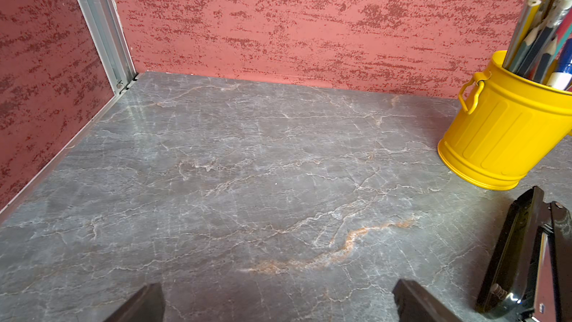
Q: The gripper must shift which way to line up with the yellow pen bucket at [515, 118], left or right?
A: right
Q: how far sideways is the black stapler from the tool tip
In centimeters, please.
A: right by 18.8 centimetres
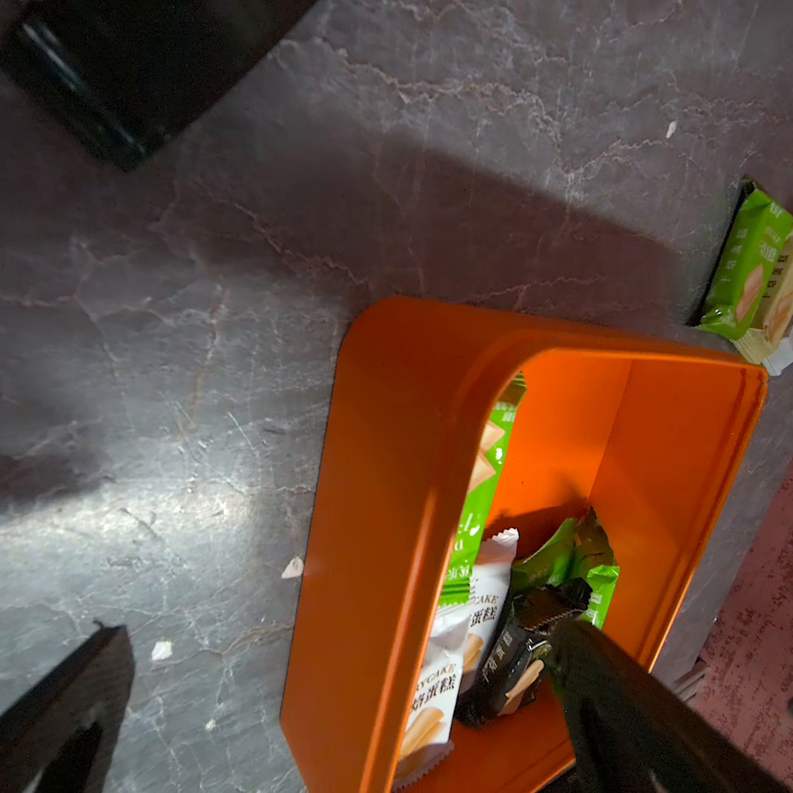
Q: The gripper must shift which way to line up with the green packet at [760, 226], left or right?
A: right
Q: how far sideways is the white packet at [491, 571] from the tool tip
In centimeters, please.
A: right by 6.8 centimetres
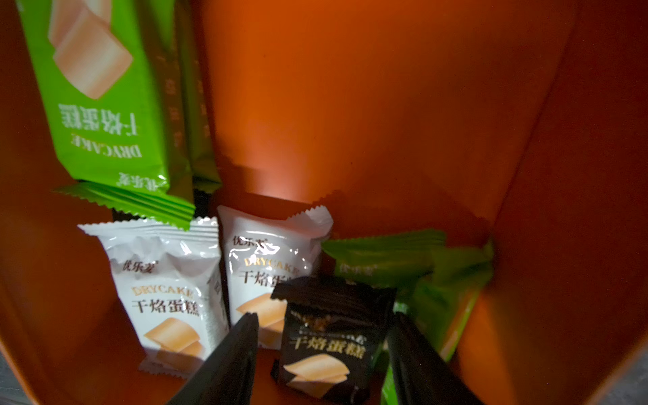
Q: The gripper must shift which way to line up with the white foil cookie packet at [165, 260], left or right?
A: left
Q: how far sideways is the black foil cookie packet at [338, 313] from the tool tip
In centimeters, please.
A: right by 0.7 centimetres
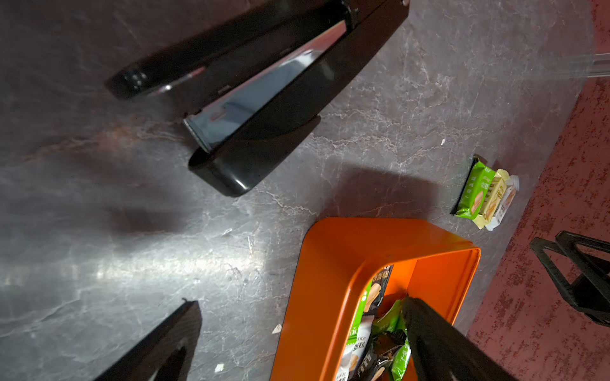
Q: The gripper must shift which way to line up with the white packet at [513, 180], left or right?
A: right
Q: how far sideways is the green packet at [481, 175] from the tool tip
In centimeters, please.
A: right by 23.3 centimetres
